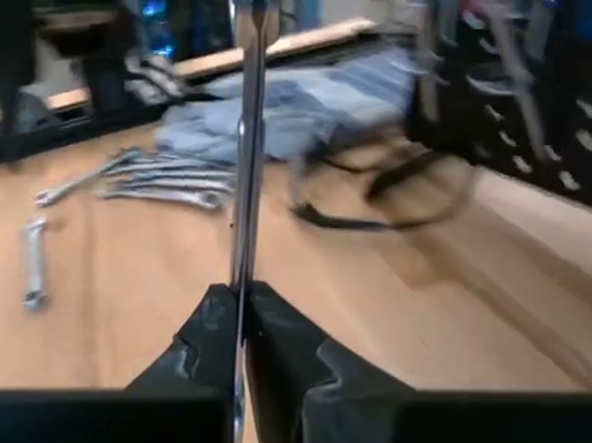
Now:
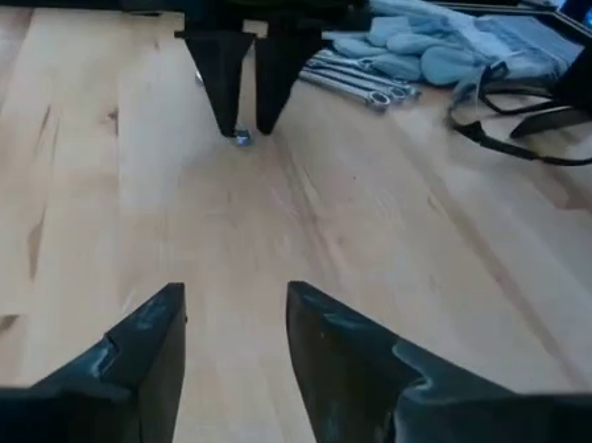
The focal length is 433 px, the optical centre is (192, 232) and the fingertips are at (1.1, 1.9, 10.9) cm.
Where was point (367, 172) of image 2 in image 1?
[180, 303]
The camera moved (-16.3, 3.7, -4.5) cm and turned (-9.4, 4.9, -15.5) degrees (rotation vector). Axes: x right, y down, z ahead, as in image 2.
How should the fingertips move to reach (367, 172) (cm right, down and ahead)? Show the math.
Same point in image 1: (180, 303)
Lens distortion: small
Corrected for the turn = (180, 303) rotated by (9.4, -4.9, 15.5) degrees = (135, 222)
Disparity in x = 135 - 367 = -232 px
Pixels from centre = 135 - 192 = -57 px
Depth = (focal length × move right - pixels from centre × move ahead) / disparity = (433 × (-16.3) - (-57) × (-4.5)) / (-232) = (-7057.9 - 256.5) / (-232) = -7314.4 / (-232) = 31.5 cm
Right of the camera = (x - centre x) × depth / focal length = (367 - 192) × 31.5 / 433 = 12.7 cm
Down from the camera = (y - centre y) × depth / focal length = (172 - 232) × 31.5 / 433 = -4.4 cm
From the fingertips = (right, down, depth) - fingertips = (12.7, -4.4, 31.5) - (1.1, 1.9, 10.9) = (11.6, -6.3, 20.6) cm
Would closing now pinch that exact spot? no
